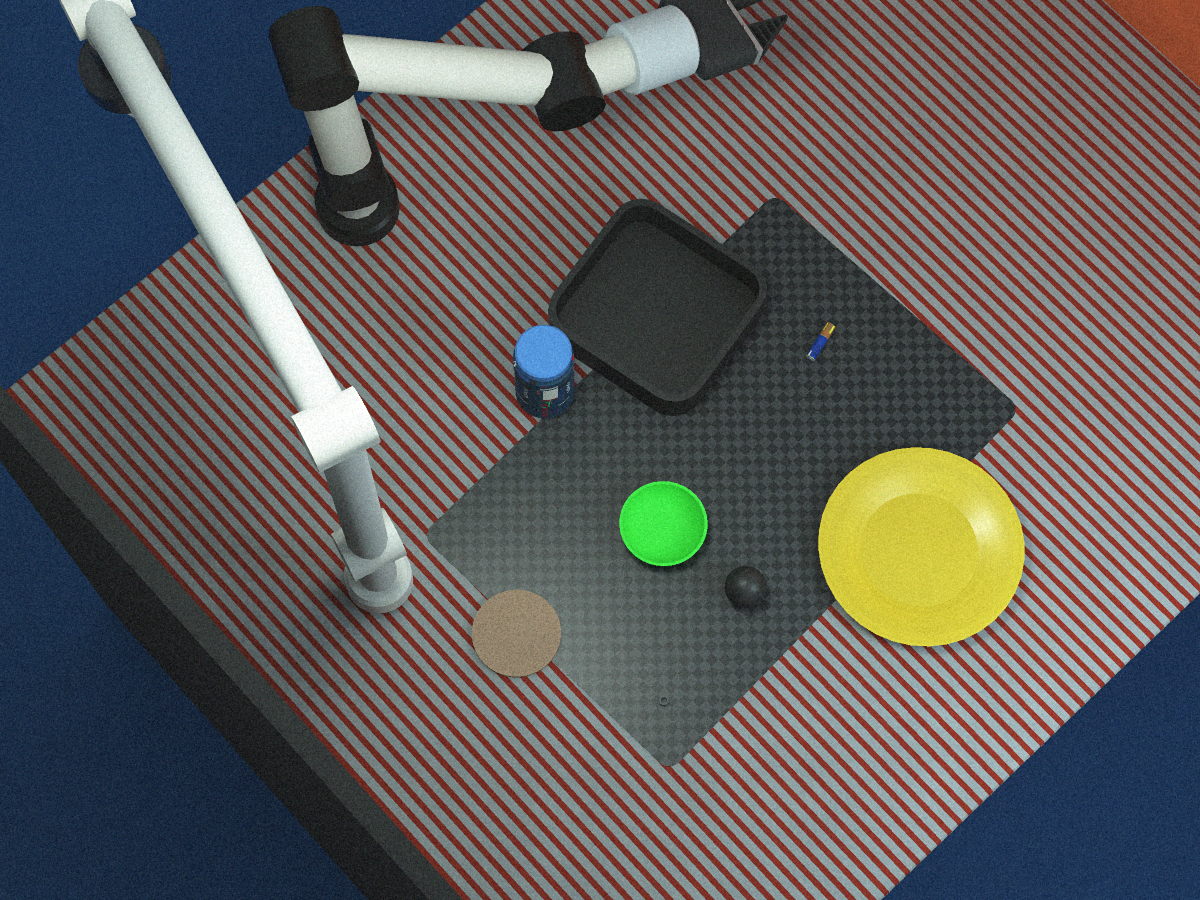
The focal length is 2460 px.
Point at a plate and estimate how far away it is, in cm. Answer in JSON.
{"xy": [921, 546], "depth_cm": 253.8}
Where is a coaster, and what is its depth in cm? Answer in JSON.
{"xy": [516, 633], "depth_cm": 250.6}
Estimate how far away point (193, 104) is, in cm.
359.4
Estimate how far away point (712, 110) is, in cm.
269.4
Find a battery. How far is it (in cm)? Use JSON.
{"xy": [820, 341], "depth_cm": 260.0}
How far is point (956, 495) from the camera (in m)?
2.55
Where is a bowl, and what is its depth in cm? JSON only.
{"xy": [663, 523], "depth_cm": 254.4}
